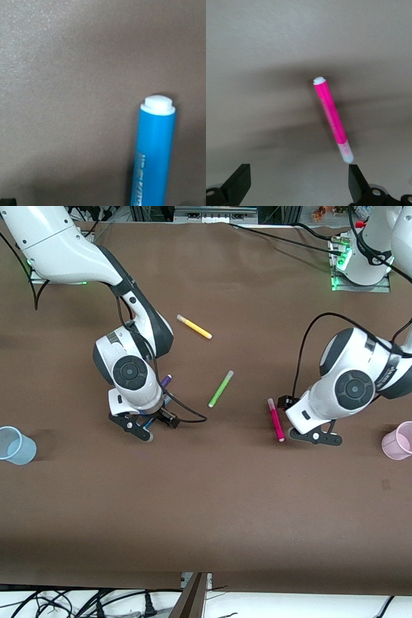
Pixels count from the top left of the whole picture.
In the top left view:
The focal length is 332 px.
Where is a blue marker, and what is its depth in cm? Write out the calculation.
Pixel: (150, 194)
Opposite edges: (131, 192), (165, 196)
Apparent span = √((165 − 131)² + (196 − 192)²) = 34 px
True span ≈ 1.6 cm
Distance = focal length × true span / apparent span = 332 × 1.6 / 34 = 15.6 cm
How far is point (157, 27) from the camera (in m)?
0.15
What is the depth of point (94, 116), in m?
0.15
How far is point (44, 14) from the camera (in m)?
0.15
